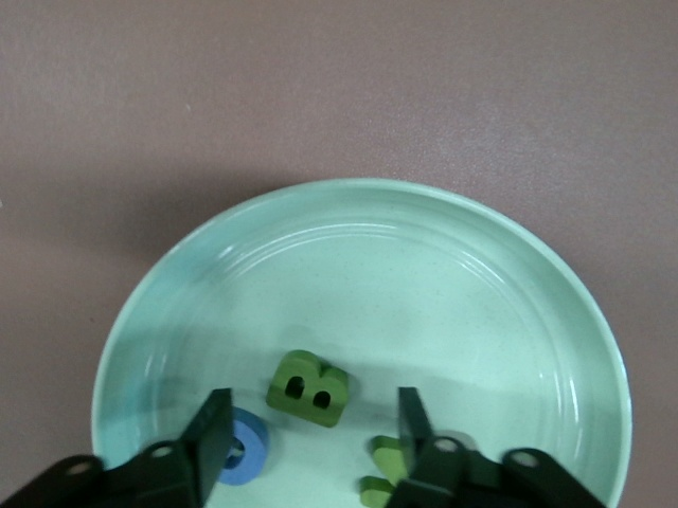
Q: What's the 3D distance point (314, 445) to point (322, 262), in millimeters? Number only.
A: 80
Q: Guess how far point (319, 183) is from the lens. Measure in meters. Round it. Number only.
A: 0.13
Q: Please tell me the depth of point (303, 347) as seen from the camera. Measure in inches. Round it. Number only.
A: 7
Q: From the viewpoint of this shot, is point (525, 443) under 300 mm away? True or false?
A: True.
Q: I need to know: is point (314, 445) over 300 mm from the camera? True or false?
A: False.
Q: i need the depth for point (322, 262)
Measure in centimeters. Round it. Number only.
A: 16
